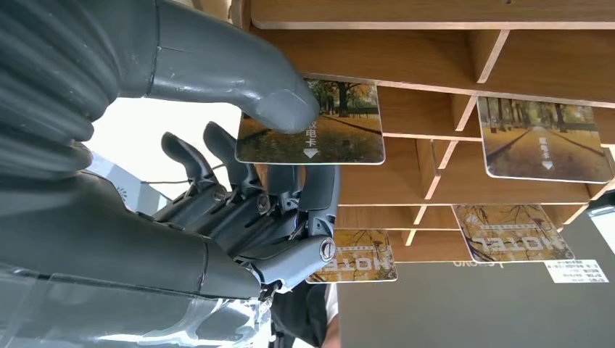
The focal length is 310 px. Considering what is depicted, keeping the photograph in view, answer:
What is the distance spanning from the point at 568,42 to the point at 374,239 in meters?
0.14

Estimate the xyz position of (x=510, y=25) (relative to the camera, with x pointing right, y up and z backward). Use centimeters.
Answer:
(7.3, 5.4, -11.0)

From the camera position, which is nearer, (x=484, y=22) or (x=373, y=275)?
(x=484, y=22)

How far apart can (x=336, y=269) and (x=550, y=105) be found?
132mm

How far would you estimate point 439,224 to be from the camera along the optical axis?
20.1 centimetres

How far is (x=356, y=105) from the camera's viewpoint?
12.8cm

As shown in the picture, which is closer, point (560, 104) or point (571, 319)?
point (560, 104)

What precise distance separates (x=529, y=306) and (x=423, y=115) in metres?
0.31

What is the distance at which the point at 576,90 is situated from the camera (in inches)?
5.23

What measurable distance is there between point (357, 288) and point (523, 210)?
0.22 meters

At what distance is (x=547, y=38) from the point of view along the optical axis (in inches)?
5.75

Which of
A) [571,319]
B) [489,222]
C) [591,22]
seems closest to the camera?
[591,22]

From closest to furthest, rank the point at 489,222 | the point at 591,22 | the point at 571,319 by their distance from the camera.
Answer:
the point at 591,22
the point at 489,222
the point at 571,319

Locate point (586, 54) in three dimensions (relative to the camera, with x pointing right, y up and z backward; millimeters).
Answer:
(129, 57, -143)

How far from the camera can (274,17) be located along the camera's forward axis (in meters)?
0.11

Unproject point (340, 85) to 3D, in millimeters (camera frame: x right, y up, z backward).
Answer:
(14, 39, -132)

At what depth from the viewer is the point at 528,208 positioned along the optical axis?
0.603 feet

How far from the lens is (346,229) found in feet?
0.67

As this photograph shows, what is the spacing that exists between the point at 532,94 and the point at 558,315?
31.9cm

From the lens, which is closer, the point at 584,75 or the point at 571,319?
the point at 584,75

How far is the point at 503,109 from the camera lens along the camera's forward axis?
133 millimetres

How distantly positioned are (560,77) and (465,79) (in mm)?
44

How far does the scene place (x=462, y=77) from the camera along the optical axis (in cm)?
13.2
